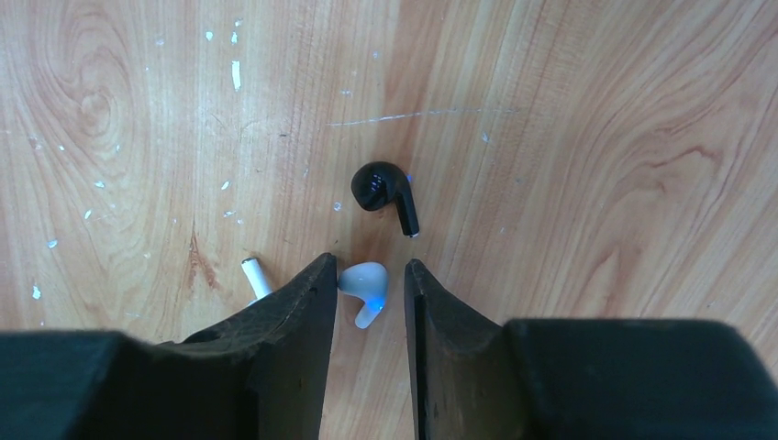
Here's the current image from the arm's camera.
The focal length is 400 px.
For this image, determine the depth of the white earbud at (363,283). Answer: The camera is 148 millimeters from the white earbud at (363,283).
